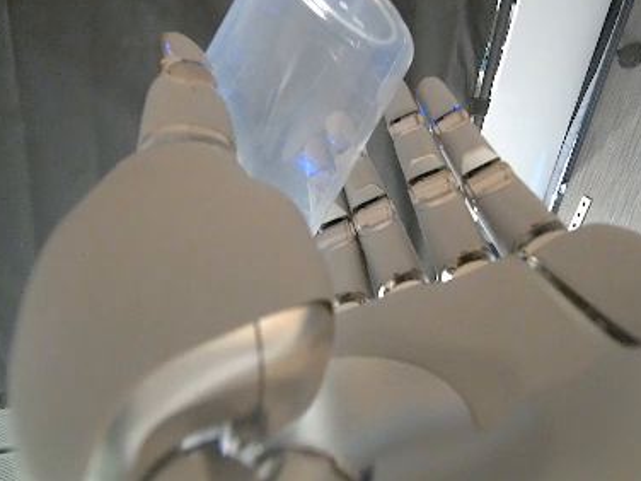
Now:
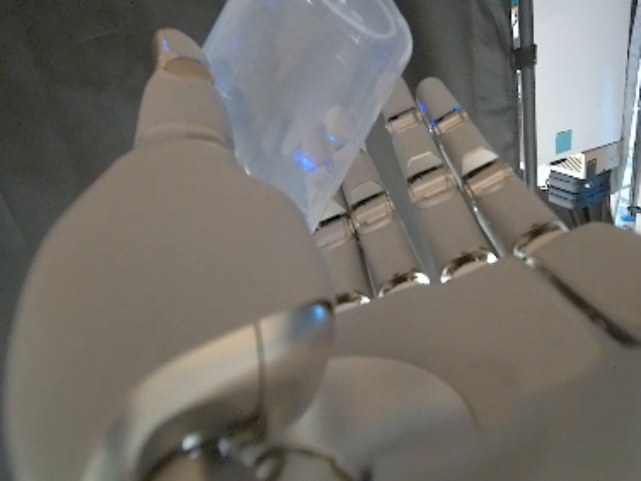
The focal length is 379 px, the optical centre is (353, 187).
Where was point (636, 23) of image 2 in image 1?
[575, 121]
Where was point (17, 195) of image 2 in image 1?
[28, 57]
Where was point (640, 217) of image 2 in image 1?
hidden
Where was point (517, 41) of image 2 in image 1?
[478, 92]
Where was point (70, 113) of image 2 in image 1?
[103, 6]
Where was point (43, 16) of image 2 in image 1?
out of view
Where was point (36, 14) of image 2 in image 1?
out of view
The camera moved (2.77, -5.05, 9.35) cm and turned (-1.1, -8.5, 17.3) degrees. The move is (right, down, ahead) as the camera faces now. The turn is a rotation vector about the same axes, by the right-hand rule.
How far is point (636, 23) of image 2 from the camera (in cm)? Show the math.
Same point in image 1: (575, 121)
Lens distortion: small, but non-square pixels can throw off triangulation
Depth ≈ 136.2 cm
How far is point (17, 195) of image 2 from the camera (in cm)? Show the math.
Same point in image 1: (28, 57)
Lens distortion: small, but non-square pixels can throw off triangulation
Depth ≈ 44.3 cm
